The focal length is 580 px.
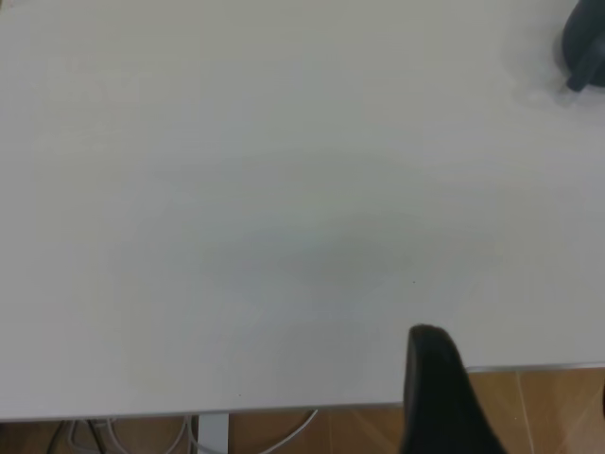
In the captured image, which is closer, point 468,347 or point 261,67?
point 468,347

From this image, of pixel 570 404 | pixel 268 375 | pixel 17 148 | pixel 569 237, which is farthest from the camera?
pixel 570 404

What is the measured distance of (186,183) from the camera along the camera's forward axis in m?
0.521

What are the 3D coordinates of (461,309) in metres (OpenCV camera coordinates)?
(0.124, 0.062, 0.471)

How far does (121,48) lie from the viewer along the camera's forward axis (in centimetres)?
58.8

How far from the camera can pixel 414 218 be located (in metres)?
0.505

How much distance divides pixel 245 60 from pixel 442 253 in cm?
27.6

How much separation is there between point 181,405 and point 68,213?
19.8 centimetres

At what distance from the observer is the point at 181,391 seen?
1.461ft

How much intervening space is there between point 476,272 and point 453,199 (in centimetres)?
7.1

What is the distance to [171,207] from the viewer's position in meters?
0.511

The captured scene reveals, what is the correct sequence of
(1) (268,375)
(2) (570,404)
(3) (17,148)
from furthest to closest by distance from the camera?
(2) (570,404) > (3) (17,148) > (1) (268,375)

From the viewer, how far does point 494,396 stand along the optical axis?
4.125 ft

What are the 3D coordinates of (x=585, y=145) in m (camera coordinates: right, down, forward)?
(0.254, -0.082, 0.537)

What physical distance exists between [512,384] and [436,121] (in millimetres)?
900

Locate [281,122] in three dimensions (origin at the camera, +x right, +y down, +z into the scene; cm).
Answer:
(-2.6, -10.6, 54.9)

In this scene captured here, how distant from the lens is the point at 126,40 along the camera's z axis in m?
0.593

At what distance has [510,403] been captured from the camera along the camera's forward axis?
1254mm

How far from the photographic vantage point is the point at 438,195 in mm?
515

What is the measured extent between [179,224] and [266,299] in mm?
104

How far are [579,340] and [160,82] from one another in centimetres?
44.1

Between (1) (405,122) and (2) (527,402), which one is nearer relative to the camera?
(1) (405,122)
